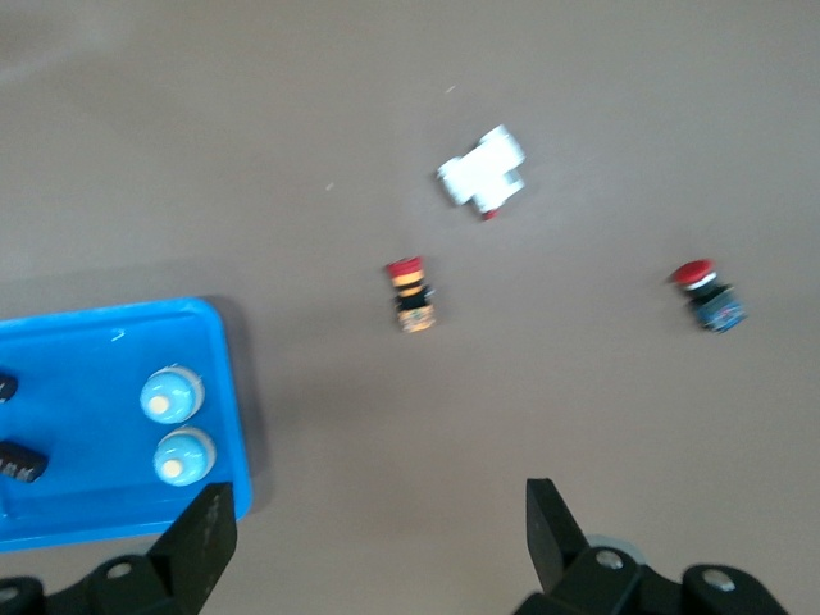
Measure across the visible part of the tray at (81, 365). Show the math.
Physical size ≈ 26.3 cm
Opposite edges: (99, 309), (127, 536)
Apparent size = √((127 − 99)² + (536 − 309)²) = 229 px
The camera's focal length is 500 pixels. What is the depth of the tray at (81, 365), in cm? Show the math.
Depth = focal length × physical size / apparent size = 500 × 26.3 / 229 = 57.4 cm
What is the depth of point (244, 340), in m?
0.565
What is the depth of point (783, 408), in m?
0.576
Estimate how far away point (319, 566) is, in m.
0.602
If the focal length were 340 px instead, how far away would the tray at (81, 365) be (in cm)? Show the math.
Depth = focal length × physical size / apparent size = 340 × 26.3 / 229 = 39.0 cm
